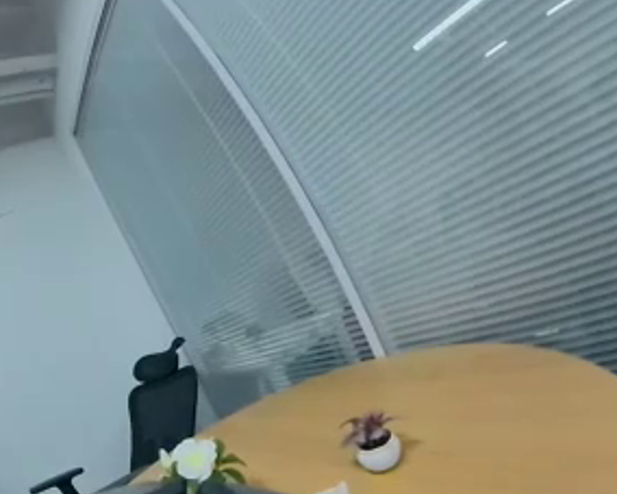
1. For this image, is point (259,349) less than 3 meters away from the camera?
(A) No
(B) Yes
B
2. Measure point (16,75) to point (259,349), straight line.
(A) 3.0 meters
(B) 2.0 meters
B
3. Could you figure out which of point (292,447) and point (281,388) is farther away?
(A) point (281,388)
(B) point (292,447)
A
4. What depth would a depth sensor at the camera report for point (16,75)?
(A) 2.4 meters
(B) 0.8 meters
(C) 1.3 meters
C
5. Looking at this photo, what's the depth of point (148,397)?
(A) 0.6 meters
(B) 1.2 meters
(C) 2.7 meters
B
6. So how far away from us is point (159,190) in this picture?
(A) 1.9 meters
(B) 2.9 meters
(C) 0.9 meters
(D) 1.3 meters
D
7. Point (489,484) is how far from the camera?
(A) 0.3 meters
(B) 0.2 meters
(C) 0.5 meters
A
